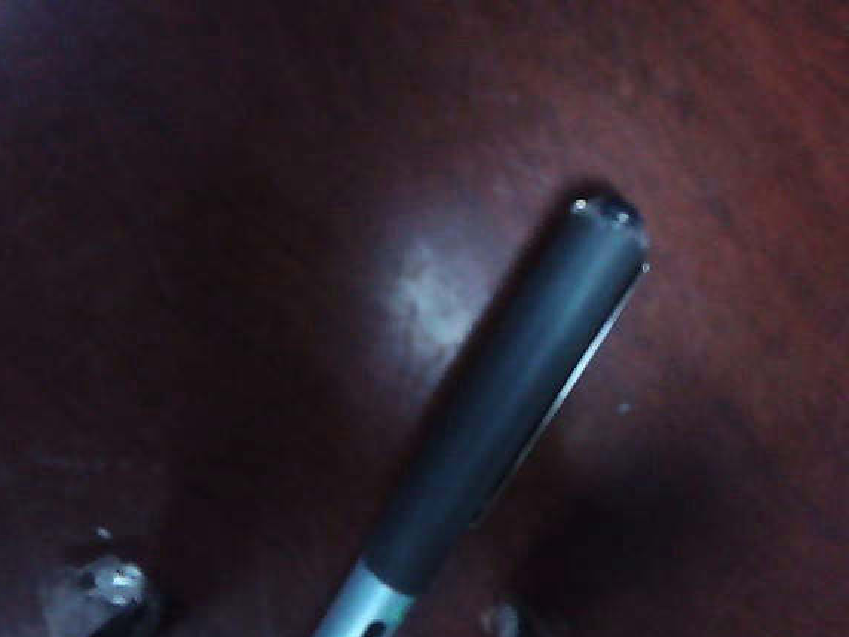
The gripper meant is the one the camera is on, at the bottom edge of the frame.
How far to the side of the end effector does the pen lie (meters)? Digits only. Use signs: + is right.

0.024

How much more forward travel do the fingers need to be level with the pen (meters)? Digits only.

0.011

